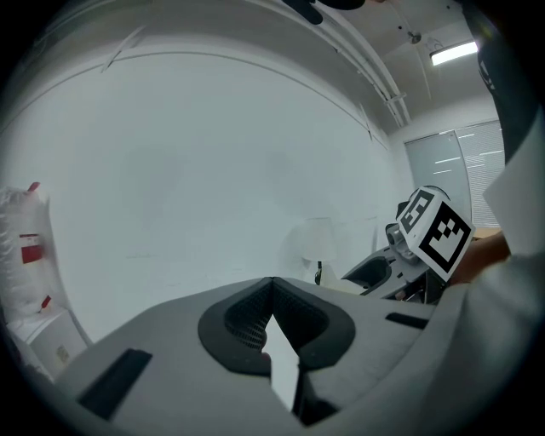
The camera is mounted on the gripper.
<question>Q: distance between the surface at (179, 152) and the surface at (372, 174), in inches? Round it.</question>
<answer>62 inches</answer>
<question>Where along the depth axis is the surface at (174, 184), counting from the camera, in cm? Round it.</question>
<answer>38 centimeters</answer>
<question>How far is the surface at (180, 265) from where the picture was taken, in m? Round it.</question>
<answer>0.38 meters</answer>
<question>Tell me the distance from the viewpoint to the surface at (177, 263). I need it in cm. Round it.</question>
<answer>37 centimeters</answer>
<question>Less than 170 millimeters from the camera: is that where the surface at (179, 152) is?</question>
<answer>no</answer>
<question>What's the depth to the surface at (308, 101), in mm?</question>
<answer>734 millimeters</answer>
